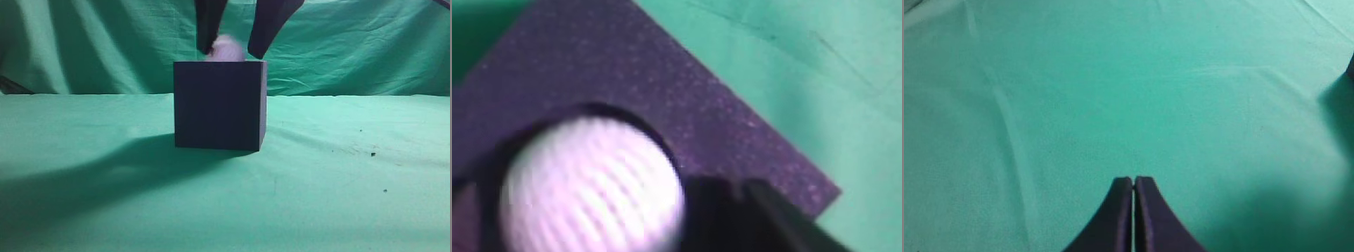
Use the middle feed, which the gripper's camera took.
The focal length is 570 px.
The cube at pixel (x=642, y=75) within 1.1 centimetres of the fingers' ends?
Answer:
no
